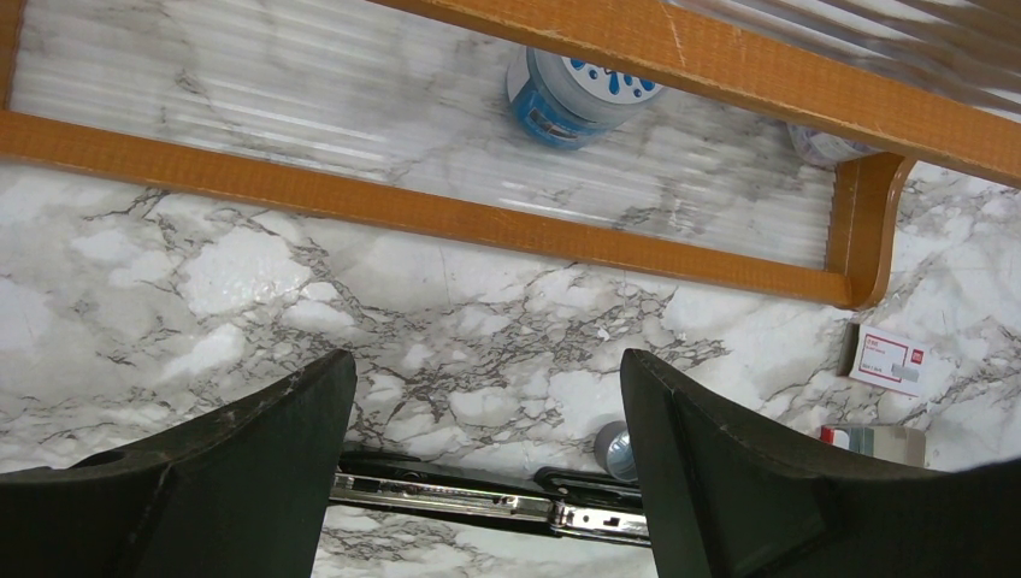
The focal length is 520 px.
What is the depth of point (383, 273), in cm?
28.1
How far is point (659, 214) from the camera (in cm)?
32.4
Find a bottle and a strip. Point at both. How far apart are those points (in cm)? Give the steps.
Bottle: pixel (572, 96), depth ≈ 22.7 cm
Strip: pixel (43, 141), depth ≈ 21.9 cm
Gap across the image ≈ 22.6 cm
Depth gap = 22.7 − 21.9 = 0.8 cm
Distance = √(gap across the image² + depth gap²) = √(22.6² + 0.8²) = 22.6 cm
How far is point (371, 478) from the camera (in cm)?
25.4
